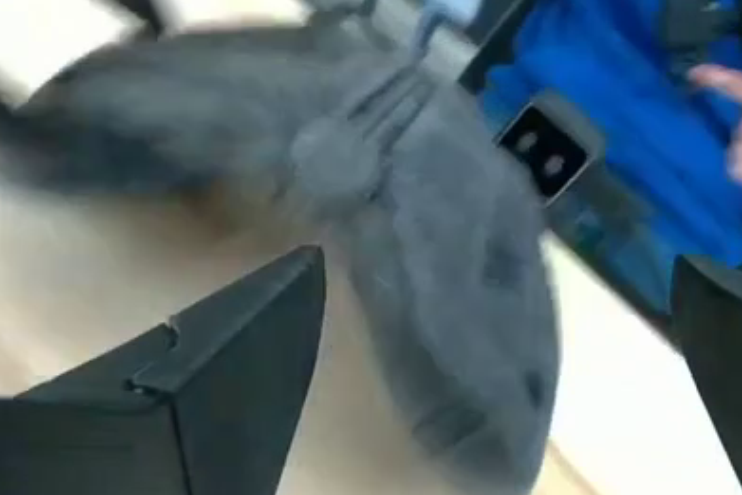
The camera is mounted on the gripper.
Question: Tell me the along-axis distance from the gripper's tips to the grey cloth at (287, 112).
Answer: 3 centimetres

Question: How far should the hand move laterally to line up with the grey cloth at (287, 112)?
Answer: left 5 centimetres

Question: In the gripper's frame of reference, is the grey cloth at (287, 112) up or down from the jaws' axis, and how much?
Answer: up 2 centimetres

